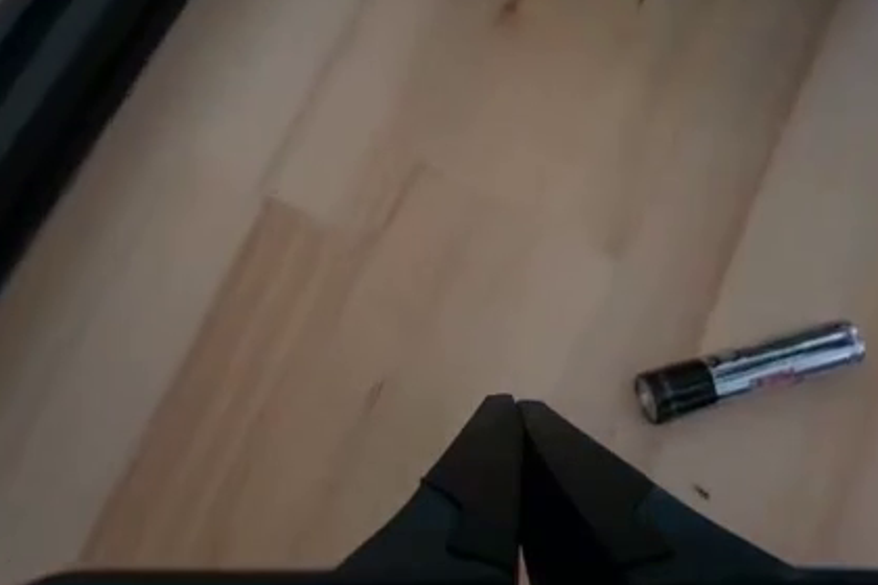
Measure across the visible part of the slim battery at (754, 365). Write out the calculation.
Physical span ≈ 4.5 cm
Endpoints: (640, 402), (857, 332)
Span in pixels = √((857 - 640)² + (402 - 332)²) = 228 px
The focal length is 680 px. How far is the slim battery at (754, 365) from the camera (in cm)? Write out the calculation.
Distance = focal length × physical span / span in pixels = 680 × 4.5 / 228 = 13.4 cm
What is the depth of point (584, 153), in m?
0.139
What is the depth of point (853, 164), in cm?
14.0
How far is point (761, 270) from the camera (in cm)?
13.5
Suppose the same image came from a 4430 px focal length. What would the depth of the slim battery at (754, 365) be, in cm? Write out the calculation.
Distance = focal length × physical span / span in pixels = 4430 × 4.5 / 228 = 87.4 cm
